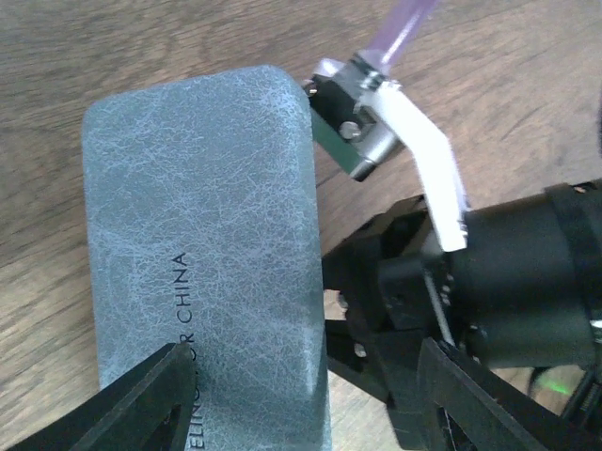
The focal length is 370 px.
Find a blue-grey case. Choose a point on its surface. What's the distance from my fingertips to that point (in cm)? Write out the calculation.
Where the fingertips would meet: at (307, 362), depth ~ 9.5 cm
Blue-grey case: at (199, 183), depth ~ 9.1 cm
Ahead = object depth - fingertip depth = 9.1 - 9.5 = -0.4 cm
Right of the fingertips ~ -2.6 cm
Down from the fingertips ~ -4.6 cm
Total distance = sqrt(ahead**2 + right**2 + down**2) = sqrt((-0.4)**2 + (-2.6)**2 + (-4.6)**2) = 5.3 cm
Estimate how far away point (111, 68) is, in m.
0.159
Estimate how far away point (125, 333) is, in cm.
9.8
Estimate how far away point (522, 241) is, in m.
0.108
